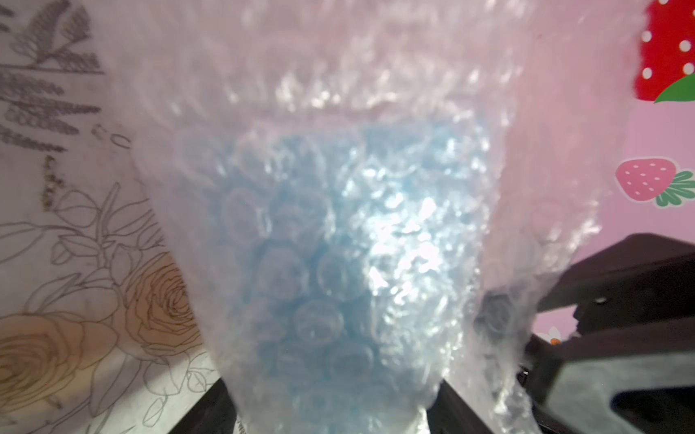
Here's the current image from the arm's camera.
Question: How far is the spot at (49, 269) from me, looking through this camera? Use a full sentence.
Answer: In this image, the depth of the spot at (49, 269) is roughly 71 millimetres.

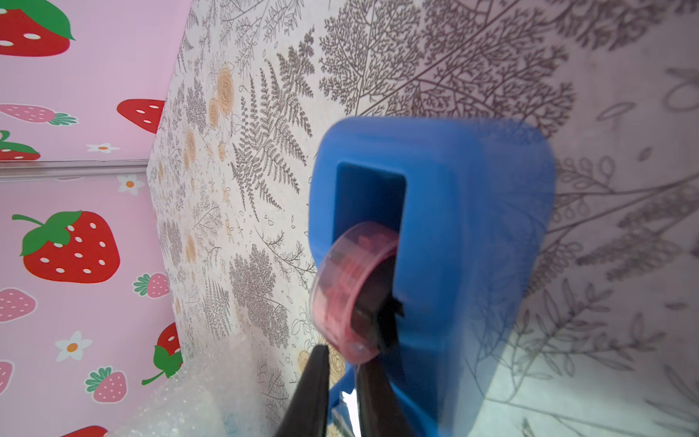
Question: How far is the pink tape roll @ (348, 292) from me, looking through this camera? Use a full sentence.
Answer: In this image, the depth of the pink tape roll @ (348, 292) is roughly 66 millimetres.

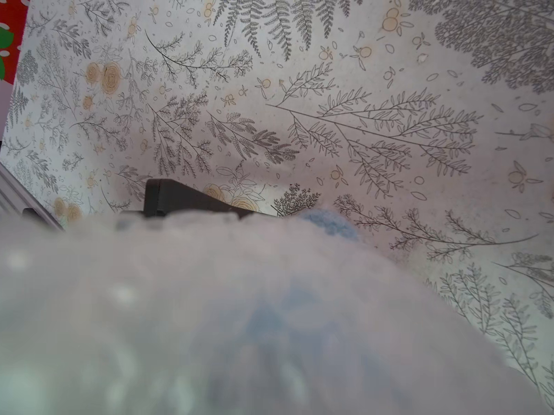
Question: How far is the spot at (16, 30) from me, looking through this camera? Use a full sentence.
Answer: In this image, the depth of the spot at (16, 30) is roughly 386 millimetres.

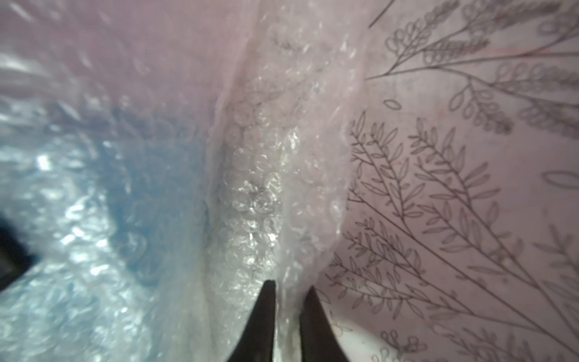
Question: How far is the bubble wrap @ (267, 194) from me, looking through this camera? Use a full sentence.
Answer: In this image, the depth of the bubble wrap @ (267, 194) is roughly 95 millimetres.

